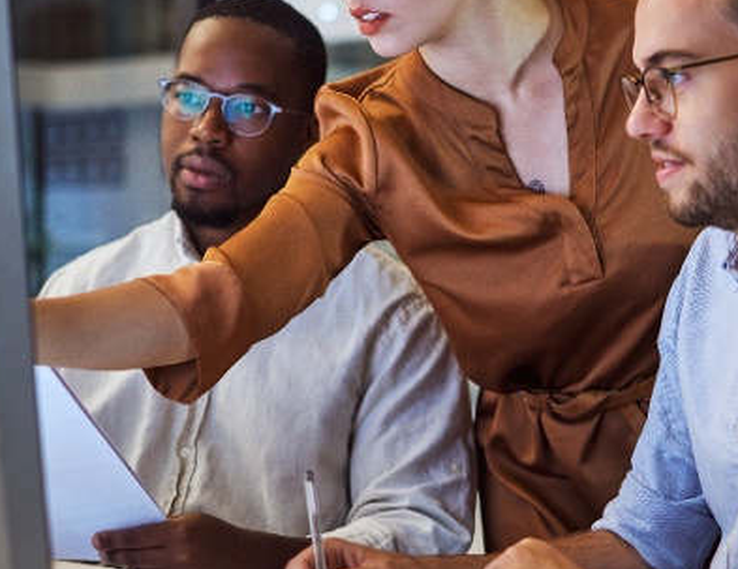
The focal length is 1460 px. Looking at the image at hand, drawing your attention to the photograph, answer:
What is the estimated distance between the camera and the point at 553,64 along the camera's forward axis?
77.1 inches

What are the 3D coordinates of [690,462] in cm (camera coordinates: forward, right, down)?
(156, 34, 19)

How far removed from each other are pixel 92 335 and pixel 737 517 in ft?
2.20

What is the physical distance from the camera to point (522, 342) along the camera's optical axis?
1893mm

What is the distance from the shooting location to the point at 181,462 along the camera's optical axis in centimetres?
209

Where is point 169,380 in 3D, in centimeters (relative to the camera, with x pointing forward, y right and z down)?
(165, -22, 11)

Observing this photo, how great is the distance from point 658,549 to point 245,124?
95 centimetres

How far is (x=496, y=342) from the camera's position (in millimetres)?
1913

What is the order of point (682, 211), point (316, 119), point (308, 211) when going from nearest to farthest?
point (682, 211), point (308, 211), point (316, 119)

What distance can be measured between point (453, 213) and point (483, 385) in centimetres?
26

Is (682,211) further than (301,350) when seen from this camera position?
No

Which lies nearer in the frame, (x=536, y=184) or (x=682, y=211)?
(x=682, y=211)

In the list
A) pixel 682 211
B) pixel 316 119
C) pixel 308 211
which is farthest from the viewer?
pixel 316 119

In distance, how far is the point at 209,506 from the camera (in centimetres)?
206

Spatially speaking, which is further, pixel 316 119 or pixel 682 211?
pixel 316 119

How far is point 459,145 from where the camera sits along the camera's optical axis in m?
1.94

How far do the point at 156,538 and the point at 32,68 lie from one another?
3124mm

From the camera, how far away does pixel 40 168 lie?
422cm

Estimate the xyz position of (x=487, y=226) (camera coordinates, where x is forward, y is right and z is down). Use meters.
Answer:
(1.88, 0.15, -0.08)

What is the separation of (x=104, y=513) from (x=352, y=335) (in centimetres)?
52

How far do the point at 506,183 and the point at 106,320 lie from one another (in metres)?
0.62

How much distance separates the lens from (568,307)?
185 cm

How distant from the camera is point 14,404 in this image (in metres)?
0.83
